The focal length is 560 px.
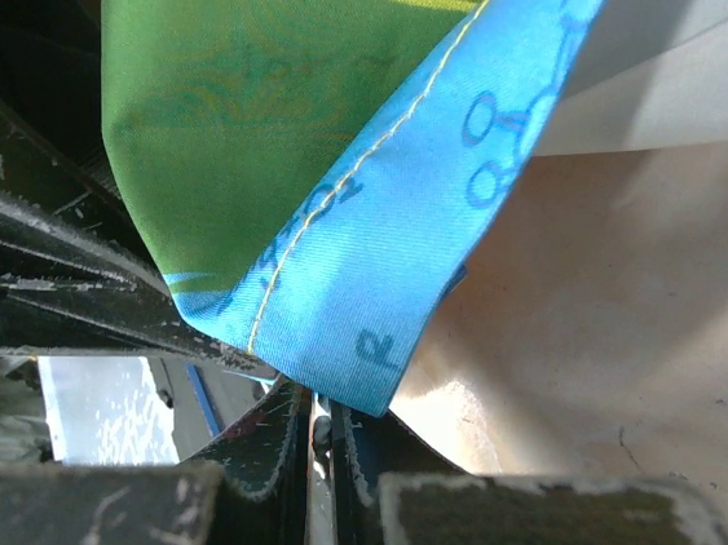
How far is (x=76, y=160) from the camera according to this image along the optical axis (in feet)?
0.424

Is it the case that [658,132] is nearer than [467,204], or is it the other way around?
[467,204]

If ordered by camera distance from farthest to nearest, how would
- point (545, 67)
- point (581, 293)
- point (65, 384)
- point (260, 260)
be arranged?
point (65, 384) > point (581, 293) > point (260, 260) > point (545, 67)

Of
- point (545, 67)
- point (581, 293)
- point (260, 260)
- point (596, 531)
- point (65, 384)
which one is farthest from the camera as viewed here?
point (65, 384)

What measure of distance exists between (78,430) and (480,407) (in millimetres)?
541

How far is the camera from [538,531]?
0.031m

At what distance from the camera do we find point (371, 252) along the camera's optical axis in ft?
0.270

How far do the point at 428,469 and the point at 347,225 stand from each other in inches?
1.43

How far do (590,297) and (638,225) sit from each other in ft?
0.055

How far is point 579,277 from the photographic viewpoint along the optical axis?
0.113m

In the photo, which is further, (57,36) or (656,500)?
(57,36)

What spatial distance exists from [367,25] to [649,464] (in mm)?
91

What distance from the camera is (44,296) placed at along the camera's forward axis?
12.1 centimetres

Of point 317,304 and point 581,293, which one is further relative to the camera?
point 581,293

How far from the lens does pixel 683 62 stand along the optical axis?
96 mm

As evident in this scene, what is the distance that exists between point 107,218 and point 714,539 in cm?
9.3

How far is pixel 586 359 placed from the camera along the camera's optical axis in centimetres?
11.3

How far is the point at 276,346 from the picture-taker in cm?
9.1

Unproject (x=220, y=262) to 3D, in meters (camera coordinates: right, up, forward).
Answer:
(-0.024, 0.002, 0.093)

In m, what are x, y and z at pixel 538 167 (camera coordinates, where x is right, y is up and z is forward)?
(0.037, 0.022, 0.120)

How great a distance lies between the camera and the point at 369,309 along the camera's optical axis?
85 mm

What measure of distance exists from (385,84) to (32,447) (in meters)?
2.906

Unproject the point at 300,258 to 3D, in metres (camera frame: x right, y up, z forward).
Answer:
(-0.010, 0.002, 0.087)
